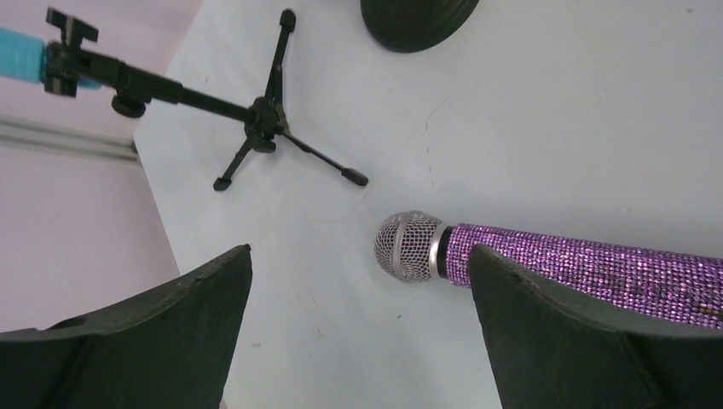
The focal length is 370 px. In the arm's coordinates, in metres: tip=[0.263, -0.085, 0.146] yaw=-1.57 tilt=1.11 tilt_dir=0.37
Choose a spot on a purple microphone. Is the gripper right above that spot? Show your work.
Purple microphone: at (663, 285)
Going straight down, the gripper lands at: (451, 250)
Error right in the image: about 0.101 m
Error up in the image: about -0.016 m
Image right, in the arm's axes = (cos(yaw), sin(yaw)) = (cos(-1.57), sin(-1.57)) = (0.001, -1.000)
Image up, in the arm's axes = (-sin(yaw), cos(yaw)) = (1.000, 0.001)
Move = error right * image right + error up * image up = 0.101 * (0.001, -1.000) + (-0.016) * (1.000, 0.001) = (-0.016, -0.101) m
Target = tip + move = (0.263, -0.085) + (-0.016, -0.101) = (0.247, -0.186) m
Length of the move = sqrt((-0.016)^2 + (-0.101)^2) = 0.102 m
Lined up (within 0.02 m)? 0.102 >= 0.02, so no
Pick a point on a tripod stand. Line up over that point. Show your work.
Tripod stand: at (76, 66)
Going straight down, the gripper lands at: (451, 250)
Error right in the image: about -0.191 m
Error up in the image: about 0.120 m
Image right, in the arm's axes = (cos(yaw), sin(yaw)) = (cos(-1.57), sin(-1.57)) = (0.001, -1.000)
Image up, in the arm's axes = (-sin(yaw), cos(yaw)) = (1.000, 0.001)
Move = error right * image right + error up * image up = -0.191 * (0.001, -1.000) + 0.120 * (1.000, 0.001) = (0.120, 0.191) m
Target = tip + move = (0.263, -0.085) + (0.120, 0.191) = (0.383, 0.106) m
Length of the move = sqrt(0.120^2 + 0.191^2) = 0.226 m
Lined up before moving (within 0.02 m)? 0.226 >= 0.02, so no
